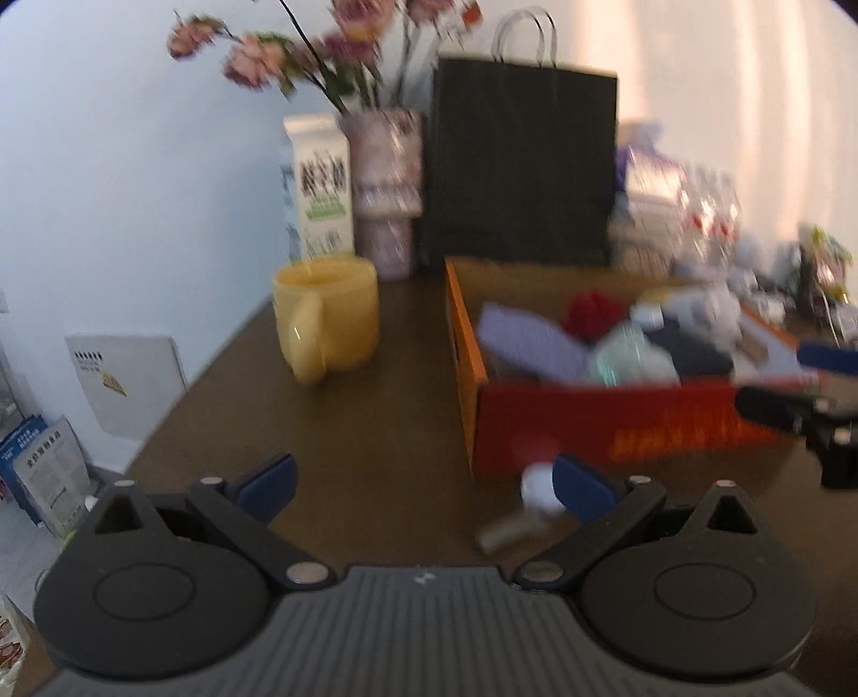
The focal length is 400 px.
- In a camera coordinate system whose z axis points into the scene, would the yellow mug sit at a lower z than the small bottle at (x=512, y=532)?
= no
- Which side of the small bottle at (x=512, y=532) is the inner side, facing the yellow mug, in the image, left or right?
= left
- Shove the small bottle at (x=512, y=532) away from the yellow mug: does it go right or left in this picture?
= right
- If you ran a tape measure from the lens to each object, which of the small bottle at (x=512, y=532) or the yellow mug would give the larger reading?
= the yellow mug
- If you read the image row by row starting at the bottom edge, which of the small bottle at (x=512, y=532) or the yellow mug comes up first?
= the small bottle
- Compared with panning right, does panning the camera left carry less or more chance of the red box at (x=615, y=423) blocking the middle of the view?
= less
